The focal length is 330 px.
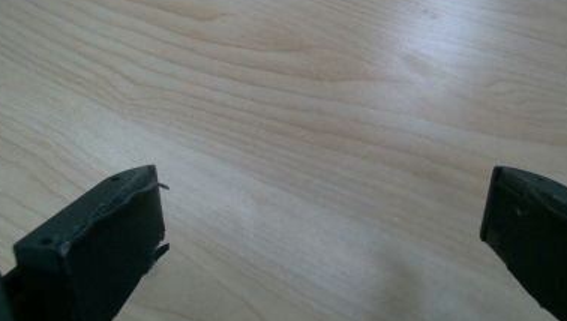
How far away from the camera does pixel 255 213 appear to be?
12.7cm

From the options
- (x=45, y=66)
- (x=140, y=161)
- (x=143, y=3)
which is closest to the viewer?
(x=140, y=161)

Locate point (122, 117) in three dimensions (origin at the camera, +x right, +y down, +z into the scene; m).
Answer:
(-0.072, -0.019, 0.147)

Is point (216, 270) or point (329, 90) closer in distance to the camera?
point (216, 270)

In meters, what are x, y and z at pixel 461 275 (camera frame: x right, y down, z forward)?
(0.066, 0.043, 0.118)

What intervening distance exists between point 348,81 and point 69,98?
0.132m

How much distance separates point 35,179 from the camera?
0.131m

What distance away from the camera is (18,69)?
0.519ft

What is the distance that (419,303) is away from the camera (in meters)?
0.113

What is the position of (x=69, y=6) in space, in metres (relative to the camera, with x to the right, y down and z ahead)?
(-0.118, -0.085, 0.182)

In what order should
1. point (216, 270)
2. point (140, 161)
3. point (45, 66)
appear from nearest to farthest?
point (216, 270), point (140, 161), point (45, 66)

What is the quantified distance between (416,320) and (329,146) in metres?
0.074

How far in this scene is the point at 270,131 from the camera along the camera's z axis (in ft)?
0.481

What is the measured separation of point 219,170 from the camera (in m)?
0.136

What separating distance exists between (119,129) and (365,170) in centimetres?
10.8

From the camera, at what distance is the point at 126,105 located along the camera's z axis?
0.150 metres

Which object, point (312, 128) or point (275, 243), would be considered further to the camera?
point (312, 128)

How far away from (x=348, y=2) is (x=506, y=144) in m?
0.121

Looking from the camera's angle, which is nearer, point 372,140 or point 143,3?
point 372,140

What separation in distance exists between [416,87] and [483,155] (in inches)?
1.81

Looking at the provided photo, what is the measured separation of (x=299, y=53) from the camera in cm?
17.2

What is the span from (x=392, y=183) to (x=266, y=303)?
0.228 feet

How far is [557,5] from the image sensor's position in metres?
0.209
